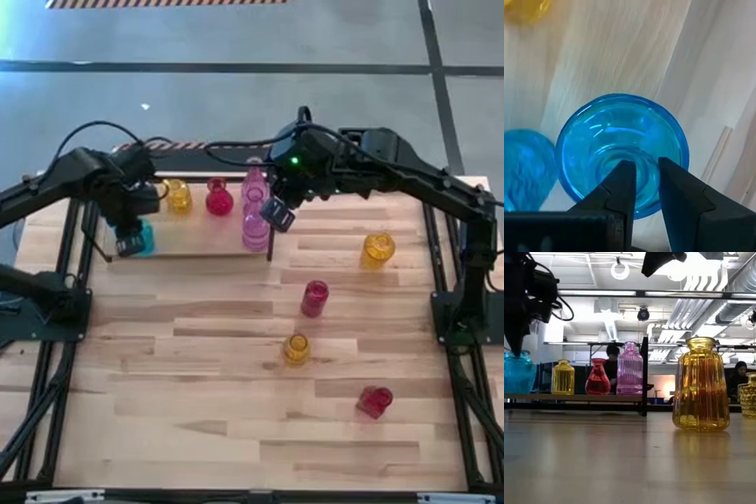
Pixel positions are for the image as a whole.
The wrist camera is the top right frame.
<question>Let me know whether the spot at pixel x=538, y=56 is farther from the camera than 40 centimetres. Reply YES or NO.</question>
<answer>NO.</answer>
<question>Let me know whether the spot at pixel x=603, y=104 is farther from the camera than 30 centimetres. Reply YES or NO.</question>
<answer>NO.</answer>
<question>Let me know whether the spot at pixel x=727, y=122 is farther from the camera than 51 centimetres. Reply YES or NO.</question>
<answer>NO.</answer>
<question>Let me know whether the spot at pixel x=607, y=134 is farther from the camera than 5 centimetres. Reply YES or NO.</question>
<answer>YES.</answer>
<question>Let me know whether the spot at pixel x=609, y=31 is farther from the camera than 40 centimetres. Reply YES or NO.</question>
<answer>NO.</answer>
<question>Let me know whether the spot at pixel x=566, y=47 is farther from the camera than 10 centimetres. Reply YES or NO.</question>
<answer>YES.</answer>
